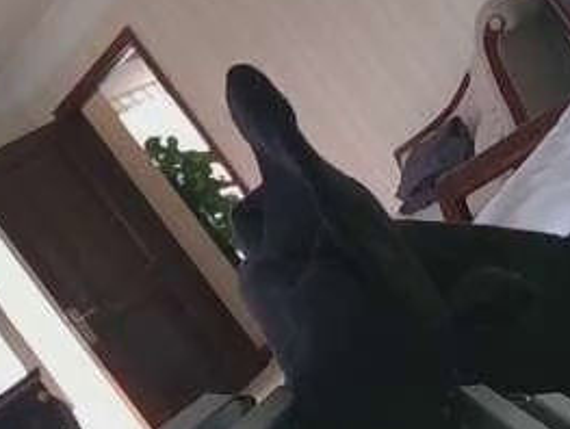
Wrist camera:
How much more depth does the spot at pixel <40, 133> have than the spot at pixel <343, 109>? Measure in m. Digits only. Answer: 0.98
What depth does the camera see the spot at pixel <209, 332> at? Measure in m. Digits only. Answer: 5.21
How far off is the spot at pixel <89, 419> from whoever took this picture? Measure in m. Digits only. Answer: 5.02
Tell me: the spot at pixel <18, 345> or the spot at pixel <428, 7>, which is nearer the camera? Answer: spot at pixel <428, 7>
For the log: distance between the spot at pixel <18, 345> and the spot at pixel <40, 133>? Measure in m. Digits only. Answer: 1.27
For this image, is the spot at pixel <187, 362> less than 2.6 m away from the camera? (yes/no) Answer: No.
